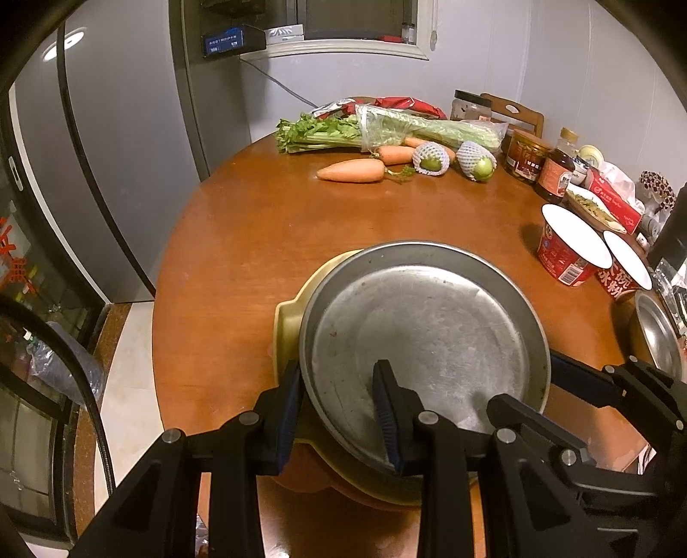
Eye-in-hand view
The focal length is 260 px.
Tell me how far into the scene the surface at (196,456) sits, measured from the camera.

about 62 millimeters

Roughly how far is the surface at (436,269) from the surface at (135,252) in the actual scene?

about 1197 millimeters

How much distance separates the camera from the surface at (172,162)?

about 609 millimeters

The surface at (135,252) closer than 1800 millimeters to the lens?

yes

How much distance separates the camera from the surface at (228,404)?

about 151 millimeters

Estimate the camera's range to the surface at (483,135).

about 358 millimeters

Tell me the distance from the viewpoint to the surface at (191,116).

about 552 millimeters

